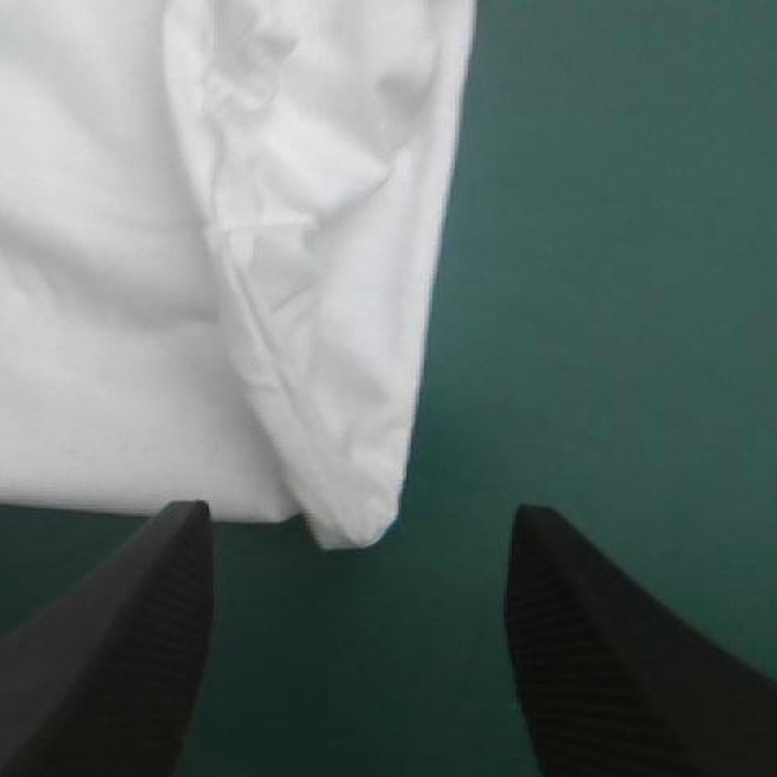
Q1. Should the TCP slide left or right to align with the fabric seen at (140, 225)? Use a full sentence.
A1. Compared with the jaws, the fabric seen at (140, 225) is off to the left.

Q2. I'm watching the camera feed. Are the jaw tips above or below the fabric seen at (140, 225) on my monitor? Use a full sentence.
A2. The jaw tips appear below the fabric seen at (140, 225) in the shot.

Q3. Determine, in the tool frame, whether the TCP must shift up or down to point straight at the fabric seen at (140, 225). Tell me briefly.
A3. Move the gripper up.

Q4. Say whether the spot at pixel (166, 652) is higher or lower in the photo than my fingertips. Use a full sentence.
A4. In the photo, the spot at pixel (166, 652) appears lower than the fingertips.

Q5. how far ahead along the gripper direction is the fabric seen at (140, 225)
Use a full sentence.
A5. Depth-wise, along the approach, the fabric seen at (140, 225) lies in front of the fingers by 11.4 cm.

